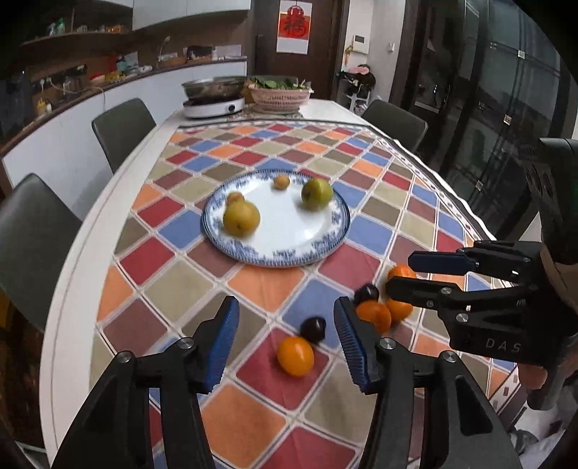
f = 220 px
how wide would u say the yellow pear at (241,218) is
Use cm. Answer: 4.8 cm
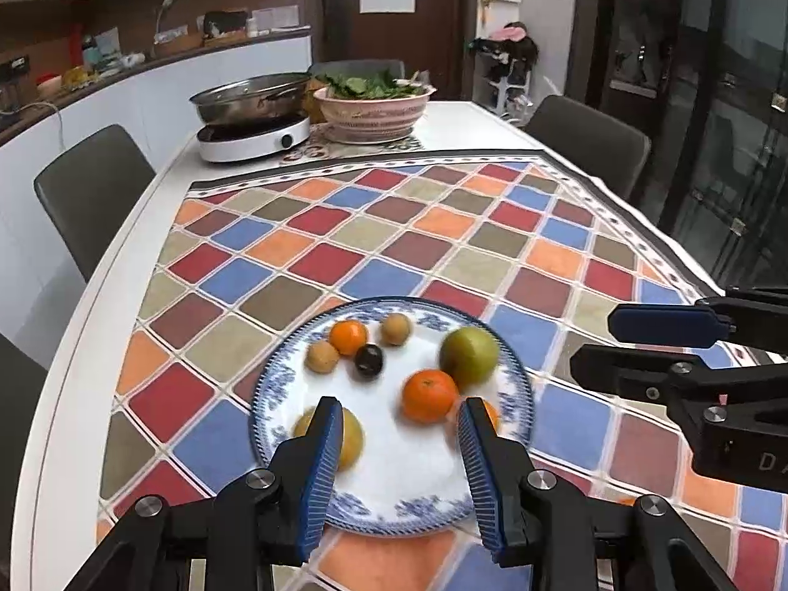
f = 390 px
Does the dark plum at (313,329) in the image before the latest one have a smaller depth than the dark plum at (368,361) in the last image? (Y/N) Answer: Y
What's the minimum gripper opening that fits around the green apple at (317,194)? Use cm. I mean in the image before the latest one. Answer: 5.0 cm
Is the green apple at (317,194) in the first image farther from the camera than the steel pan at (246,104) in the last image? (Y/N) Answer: N
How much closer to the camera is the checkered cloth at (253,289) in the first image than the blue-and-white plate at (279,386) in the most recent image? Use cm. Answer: 4.8 cm
